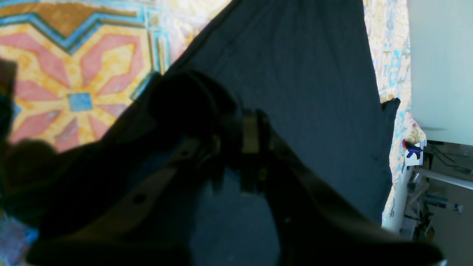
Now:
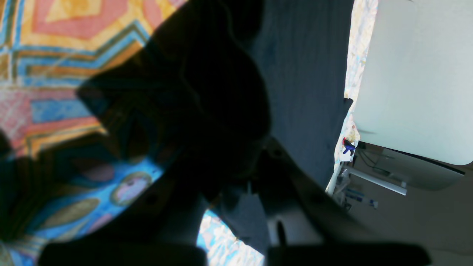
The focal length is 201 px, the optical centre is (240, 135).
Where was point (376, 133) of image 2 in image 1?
[446, 129]
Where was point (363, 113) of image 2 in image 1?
[422, 108]
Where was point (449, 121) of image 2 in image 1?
out of view
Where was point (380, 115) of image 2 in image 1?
[445, 107]
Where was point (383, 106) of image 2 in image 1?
[446, 97]
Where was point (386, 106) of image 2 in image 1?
[450, 96]
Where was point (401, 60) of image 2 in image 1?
[456, 42]
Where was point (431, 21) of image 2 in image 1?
out of view
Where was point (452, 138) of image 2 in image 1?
out of view
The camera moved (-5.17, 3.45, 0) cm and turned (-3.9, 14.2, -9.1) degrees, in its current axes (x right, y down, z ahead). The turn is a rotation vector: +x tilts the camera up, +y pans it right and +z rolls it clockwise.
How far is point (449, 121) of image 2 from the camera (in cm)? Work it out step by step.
Same point in image 1: out of view, so can't triangulate
Estimated depth ≈ 67.8 cm
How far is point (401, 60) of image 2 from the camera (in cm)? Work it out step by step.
Same point in image 1: (456, 42)
Lens distortion: too large to triangulate
Estimated depth ≈ 65.0 cm
